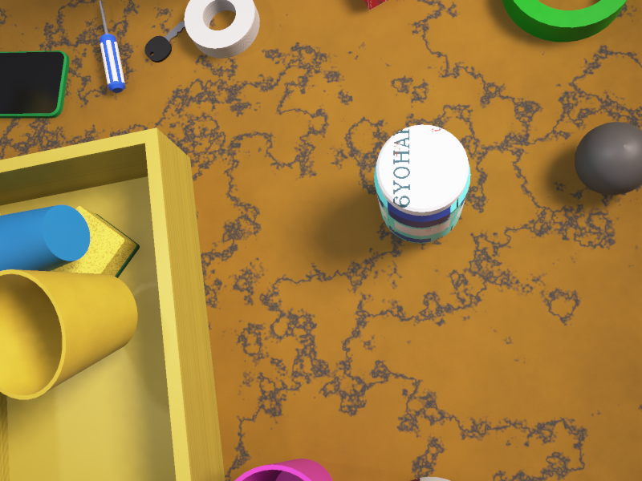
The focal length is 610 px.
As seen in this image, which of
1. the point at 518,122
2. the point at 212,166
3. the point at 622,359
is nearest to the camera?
the point at 622,359

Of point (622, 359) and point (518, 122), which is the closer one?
point (622, 359)

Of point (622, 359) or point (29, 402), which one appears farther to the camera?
point (29, 402)

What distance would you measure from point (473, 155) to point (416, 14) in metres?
0.143

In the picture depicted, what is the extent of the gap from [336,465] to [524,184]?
0.278m

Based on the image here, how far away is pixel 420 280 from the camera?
1.672ft

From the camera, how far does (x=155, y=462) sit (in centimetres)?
51.0

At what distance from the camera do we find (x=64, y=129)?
1.931 feet

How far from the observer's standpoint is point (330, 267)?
1.717ft

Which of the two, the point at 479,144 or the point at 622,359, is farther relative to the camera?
the point at 479,144

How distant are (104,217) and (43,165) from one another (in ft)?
0.252

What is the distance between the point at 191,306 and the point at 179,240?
0.180 ft

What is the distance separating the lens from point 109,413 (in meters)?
0.525

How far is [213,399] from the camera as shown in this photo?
1.673 feet

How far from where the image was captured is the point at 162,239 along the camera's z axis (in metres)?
0.471

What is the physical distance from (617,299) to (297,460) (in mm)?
280

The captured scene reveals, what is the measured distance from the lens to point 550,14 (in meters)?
0.512

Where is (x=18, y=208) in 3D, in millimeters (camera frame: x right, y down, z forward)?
(-284, -30, 576)

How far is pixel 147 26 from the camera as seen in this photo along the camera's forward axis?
59.7 cm

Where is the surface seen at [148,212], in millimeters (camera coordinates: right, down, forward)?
(-157, -25, 555)

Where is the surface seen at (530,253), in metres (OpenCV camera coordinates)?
(0.172, 0.011, 0.501)

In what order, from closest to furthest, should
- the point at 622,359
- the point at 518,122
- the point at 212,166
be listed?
the point at 622,359, the point at 518,122, the point at 212,166

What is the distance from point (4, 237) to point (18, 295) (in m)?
0.053
